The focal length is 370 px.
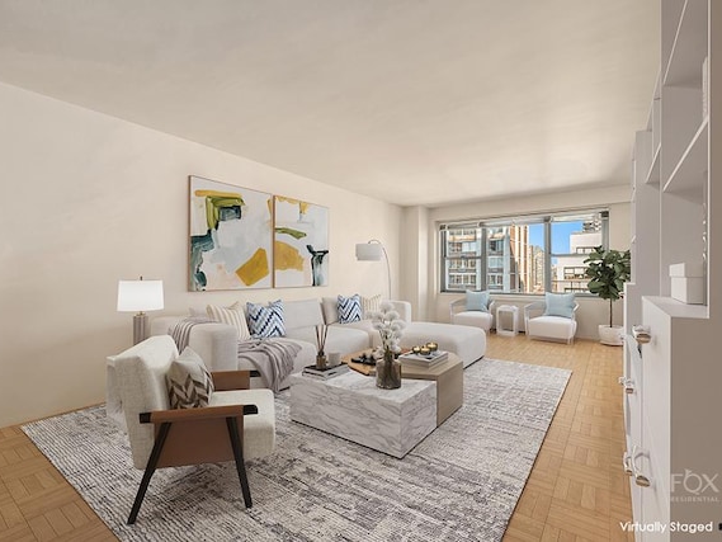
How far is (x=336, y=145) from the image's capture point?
4040mm

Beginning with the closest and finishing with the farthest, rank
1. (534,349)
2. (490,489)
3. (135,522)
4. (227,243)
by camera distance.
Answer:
(135,522)
(490,489)
(227,243)
(534,349)

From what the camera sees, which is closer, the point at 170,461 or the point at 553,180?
the point at 170,461

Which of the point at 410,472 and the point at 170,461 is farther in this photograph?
the point at 410,472

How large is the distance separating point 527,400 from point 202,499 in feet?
9.16

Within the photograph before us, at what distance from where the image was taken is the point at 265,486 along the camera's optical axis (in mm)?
1995

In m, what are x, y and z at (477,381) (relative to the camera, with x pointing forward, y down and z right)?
(3.96, 1.17, 1.23)

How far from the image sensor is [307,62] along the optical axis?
2.46m

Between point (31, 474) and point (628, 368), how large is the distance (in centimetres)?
363

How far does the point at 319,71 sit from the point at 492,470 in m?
2.81

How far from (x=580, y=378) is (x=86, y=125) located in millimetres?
5511

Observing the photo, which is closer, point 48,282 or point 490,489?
point 490,489

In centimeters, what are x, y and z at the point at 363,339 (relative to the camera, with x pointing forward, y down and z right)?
(471, 87, 3)

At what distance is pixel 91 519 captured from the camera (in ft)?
5.67

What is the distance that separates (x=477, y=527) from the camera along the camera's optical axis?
5.66ft

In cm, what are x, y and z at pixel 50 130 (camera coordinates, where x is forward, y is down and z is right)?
(292, -115, -254)

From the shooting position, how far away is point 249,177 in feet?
15.0

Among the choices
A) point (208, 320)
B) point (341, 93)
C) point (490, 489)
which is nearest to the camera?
point (490, 489)

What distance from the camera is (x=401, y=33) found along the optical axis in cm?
218

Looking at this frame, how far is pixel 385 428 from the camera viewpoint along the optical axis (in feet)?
7.75

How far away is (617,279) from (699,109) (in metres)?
5.16

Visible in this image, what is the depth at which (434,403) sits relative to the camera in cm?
273

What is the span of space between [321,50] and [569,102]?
6.83 feet
